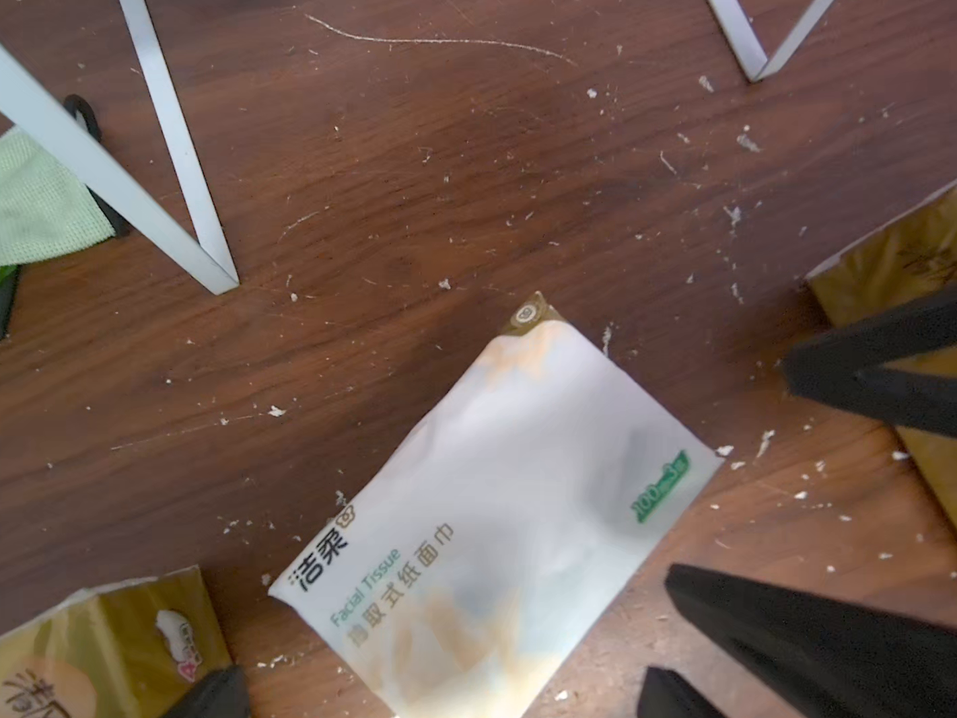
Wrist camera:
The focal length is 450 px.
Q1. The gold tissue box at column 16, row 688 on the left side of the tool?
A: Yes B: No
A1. A

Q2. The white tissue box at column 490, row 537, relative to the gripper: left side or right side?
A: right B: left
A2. A

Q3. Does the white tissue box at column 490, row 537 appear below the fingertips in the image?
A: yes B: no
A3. B

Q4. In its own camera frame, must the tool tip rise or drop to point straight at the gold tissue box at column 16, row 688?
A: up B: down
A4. B

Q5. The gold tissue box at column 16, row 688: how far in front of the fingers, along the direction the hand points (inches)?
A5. 0.6 inches.

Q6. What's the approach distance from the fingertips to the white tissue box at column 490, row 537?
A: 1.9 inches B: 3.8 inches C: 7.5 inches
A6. A

